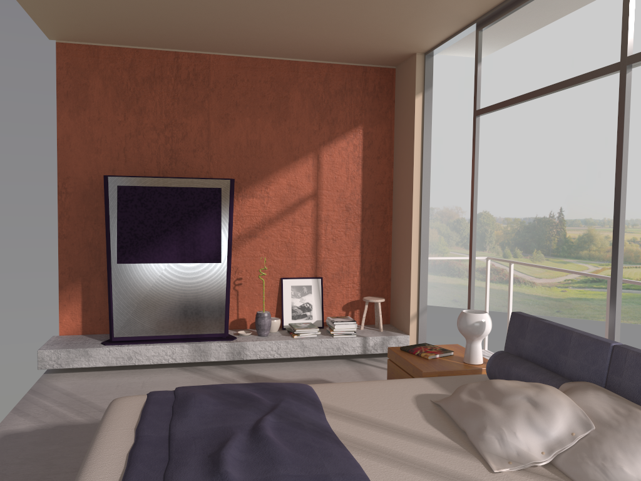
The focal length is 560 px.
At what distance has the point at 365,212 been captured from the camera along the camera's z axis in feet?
20.3

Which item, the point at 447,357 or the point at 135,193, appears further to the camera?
the point at 135,193

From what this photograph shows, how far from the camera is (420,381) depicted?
3239 millimetres

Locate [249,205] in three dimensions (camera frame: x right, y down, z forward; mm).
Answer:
(-754, -375, 5889)

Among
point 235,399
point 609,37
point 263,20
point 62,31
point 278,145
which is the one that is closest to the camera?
point 235,399

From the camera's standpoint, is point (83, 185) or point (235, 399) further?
point (83, 185)

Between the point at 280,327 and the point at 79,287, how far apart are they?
208cm

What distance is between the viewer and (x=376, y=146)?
20.3 feet

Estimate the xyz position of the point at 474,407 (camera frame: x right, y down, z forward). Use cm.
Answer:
(70, 75, 251)

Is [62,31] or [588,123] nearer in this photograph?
[62,31]

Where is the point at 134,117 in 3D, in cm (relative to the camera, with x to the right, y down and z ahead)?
(-186, -124, 558)

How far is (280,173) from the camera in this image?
594 cm

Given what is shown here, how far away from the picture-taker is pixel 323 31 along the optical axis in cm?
499

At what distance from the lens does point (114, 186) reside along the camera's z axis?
520 centimetres

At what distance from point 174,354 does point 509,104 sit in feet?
12.0

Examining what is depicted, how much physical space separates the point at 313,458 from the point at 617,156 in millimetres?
2340

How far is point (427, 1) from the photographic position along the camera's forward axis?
424cm

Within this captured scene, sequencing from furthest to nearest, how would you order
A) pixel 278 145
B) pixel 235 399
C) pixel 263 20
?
1. pixel 278 145
2. pixel 263 20
3. pixel 235 399

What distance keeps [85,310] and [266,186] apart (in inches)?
87.8

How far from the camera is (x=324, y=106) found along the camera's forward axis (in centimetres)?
602

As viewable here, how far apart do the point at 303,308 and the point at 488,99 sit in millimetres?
18071

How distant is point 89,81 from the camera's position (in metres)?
5.46

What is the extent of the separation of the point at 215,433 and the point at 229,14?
11.4ft
